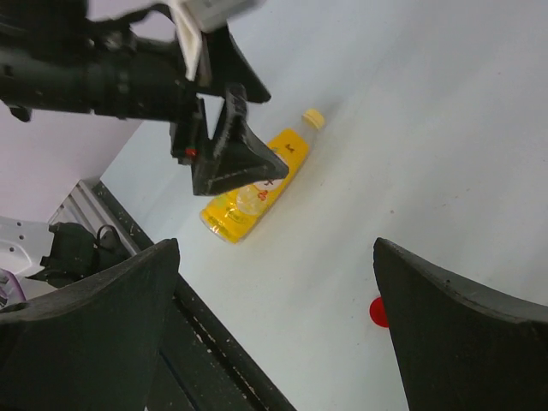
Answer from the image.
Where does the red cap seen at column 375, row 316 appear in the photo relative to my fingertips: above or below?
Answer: below
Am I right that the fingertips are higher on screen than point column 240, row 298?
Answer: yes
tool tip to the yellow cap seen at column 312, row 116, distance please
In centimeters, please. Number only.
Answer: 37.6
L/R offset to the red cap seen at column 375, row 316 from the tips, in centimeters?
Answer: right by 10.6
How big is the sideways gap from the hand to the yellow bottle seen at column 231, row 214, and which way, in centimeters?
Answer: left by 6.0
